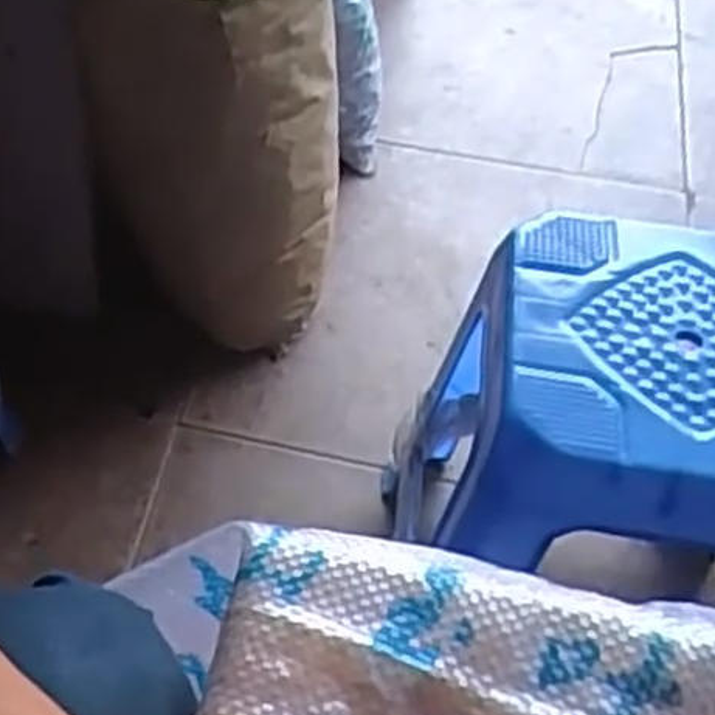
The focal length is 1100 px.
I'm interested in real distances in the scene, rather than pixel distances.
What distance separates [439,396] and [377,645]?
83.7 cm

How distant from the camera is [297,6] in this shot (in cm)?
114.1

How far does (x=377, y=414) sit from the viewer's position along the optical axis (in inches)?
55.39

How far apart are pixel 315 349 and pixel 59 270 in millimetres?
344

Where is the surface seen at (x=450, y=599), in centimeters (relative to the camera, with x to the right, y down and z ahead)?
(2.8, 7.7, 35.7)

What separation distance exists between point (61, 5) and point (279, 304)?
0.46 m

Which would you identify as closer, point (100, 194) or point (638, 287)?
point (638, 287)

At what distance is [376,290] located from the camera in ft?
4.82

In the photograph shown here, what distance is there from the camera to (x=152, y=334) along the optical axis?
1400 millimetres

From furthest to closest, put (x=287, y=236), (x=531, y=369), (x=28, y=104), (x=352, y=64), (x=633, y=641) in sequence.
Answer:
(x=352, y=64) → (x=287, y=236) → (x=28, y=104) → (x=531, y=369) → (x=633, y=641)

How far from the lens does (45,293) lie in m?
1.39

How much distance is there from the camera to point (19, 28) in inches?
43.96

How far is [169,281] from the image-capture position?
1353mm

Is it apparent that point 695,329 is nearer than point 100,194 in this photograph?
Yes

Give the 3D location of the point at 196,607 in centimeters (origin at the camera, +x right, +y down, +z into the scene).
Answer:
(-6.0, 9.3, 40.7)

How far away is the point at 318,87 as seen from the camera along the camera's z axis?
4.092ft

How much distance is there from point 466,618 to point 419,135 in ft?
4.66

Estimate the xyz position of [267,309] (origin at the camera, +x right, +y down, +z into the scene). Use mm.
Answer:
(-113, -60, 1374)

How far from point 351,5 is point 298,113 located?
1.159ft

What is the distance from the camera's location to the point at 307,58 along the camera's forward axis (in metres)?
1.20

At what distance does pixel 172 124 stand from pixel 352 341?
39.3 cm

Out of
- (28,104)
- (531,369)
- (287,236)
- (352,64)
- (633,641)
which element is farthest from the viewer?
(352,64)

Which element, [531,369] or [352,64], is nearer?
[531,369]
